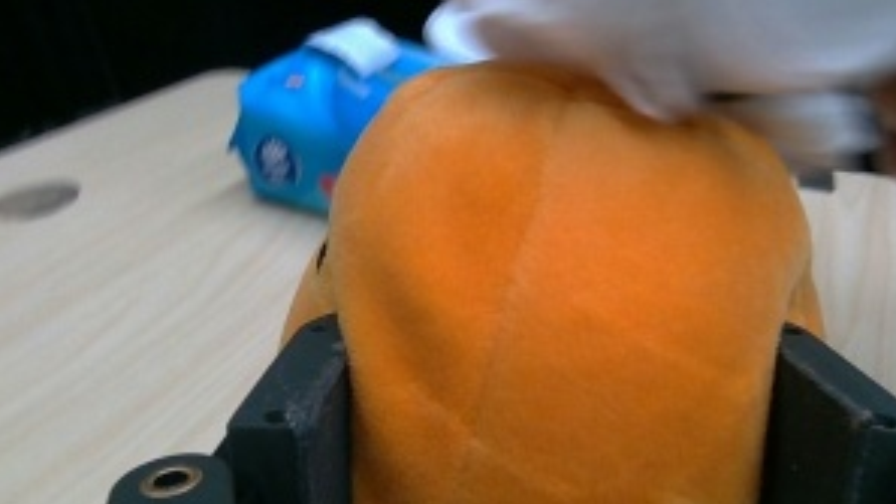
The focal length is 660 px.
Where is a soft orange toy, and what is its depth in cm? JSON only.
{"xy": [562, 282], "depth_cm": 7.8}
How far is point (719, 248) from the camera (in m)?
0.081
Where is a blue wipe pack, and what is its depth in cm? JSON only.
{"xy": [312, 95], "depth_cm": 34.9}
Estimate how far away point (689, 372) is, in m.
0.078
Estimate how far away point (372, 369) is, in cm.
8.3
